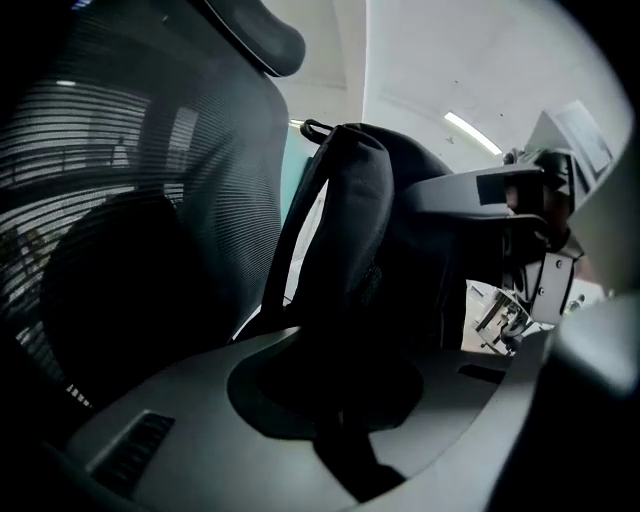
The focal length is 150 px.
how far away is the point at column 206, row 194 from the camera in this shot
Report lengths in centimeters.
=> 12.8 centimeters
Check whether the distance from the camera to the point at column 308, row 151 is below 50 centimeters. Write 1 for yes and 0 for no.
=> 0
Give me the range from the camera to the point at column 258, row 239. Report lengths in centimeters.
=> 24.1 centimeters
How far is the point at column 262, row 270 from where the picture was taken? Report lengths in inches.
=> 10.3 inches
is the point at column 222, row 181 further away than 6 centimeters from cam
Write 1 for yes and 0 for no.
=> 1
